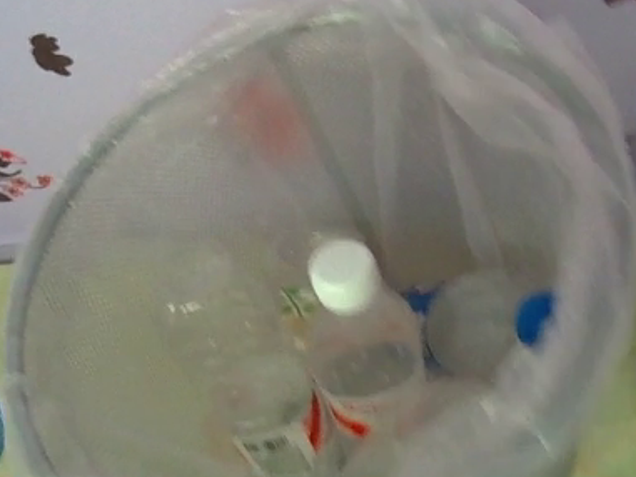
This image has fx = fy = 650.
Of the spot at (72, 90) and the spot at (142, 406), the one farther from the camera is the spot at (72, 90).
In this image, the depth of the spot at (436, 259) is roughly 45.4 cm.
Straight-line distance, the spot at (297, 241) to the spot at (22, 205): 42.3 cm.
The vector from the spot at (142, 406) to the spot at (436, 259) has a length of 22.4 cm.
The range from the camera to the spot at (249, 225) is 39.7 cm.
